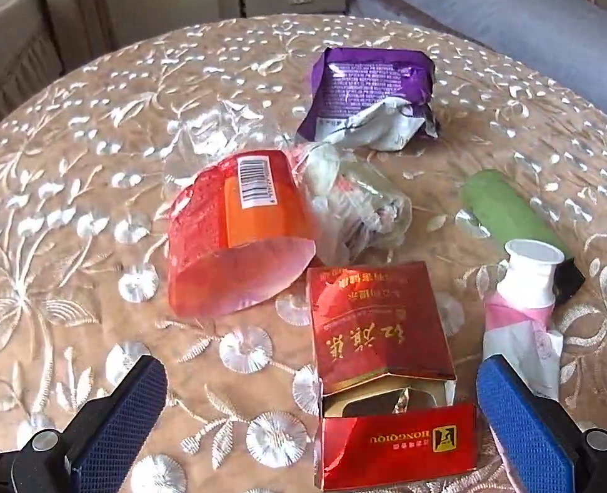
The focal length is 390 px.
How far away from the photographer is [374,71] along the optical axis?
0.786ft

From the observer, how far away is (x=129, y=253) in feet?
0.678

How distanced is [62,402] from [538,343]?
23.4 cm

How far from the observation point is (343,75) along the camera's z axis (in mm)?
243

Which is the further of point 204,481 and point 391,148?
point 391,148

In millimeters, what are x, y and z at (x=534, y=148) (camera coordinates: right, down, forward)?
(193, -84, 275)

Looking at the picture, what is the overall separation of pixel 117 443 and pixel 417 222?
0.191 metres

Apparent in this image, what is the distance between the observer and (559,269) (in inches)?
6.45

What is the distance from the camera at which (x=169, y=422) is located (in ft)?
0.475

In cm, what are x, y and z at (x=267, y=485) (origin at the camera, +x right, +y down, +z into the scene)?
(-1.5, 9.3, 12.8)

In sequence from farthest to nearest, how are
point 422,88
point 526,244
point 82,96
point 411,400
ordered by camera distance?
1. point 82,96
2. point 422,88
3. point 526,244
4. point 411,400

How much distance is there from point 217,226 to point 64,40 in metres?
1.353

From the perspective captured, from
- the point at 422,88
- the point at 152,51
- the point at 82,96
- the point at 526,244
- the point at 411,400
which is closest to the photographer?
the point at 411,400

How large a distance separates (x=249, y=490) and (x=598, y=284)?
0.221 meters

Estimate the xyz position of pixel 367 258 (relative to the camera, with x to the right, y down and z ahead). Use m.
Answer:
(0.034, 0.007, 0.200)

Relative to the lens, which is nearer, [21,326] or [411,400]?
[411,400]

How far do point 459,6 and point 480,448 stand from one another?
1.272 meters

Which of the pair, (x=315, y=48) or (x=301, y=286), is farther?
(x=315, y=48)

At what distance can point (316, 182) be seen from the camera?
7.20 inches

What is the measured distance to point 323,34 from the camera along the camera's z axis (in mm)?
451

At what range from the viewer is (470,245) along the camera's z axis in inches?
8.13

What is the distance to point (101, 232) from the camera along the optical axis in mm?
219

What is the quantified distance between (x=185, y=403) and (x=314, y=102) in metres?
0.192
